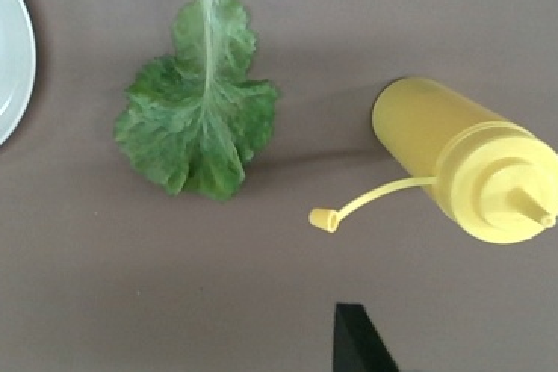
Input: What left-right and up-down translation of the end effector aligns it with the green lettuce leaf, leaving depth alone in centimetres? Reply in plain English.
Output: Approximately 0.7 cm to the right and 1.4 cm up.
Input: Must the end effector translate rightward to align with the yellow squeeze bottle?
Output: Yes
Input: What depth would a depth sensor at the camera report for the yellow squeeze bottle in centimetres? Reply in plain English.
Output: Approximately 29.6 cm.
Input: would 47 cm of forward travel leave the gripper short of the green lettuce leaf
Output: No
